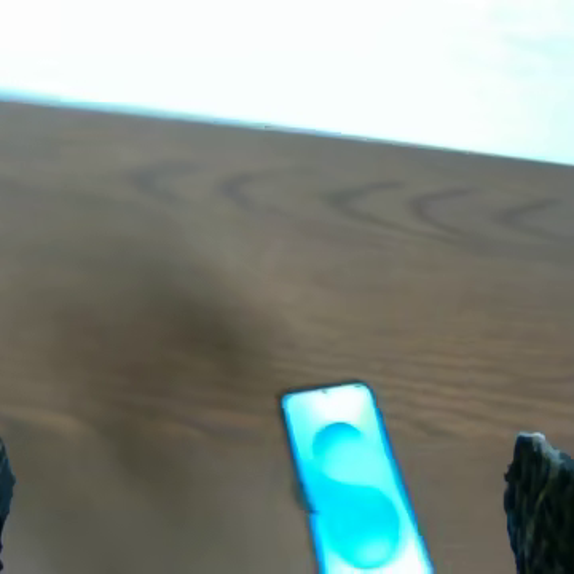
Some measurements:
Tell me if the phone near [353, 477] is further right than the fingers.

yes

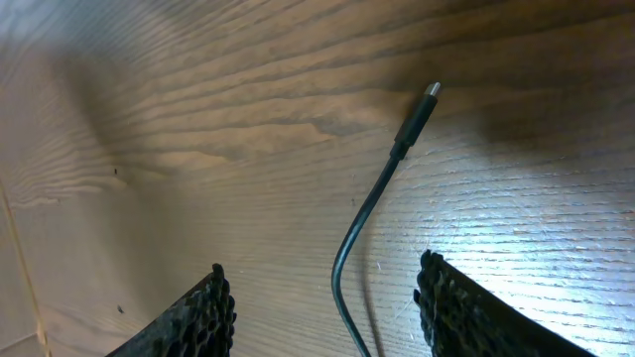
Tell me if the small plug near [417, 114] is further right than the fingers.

yes

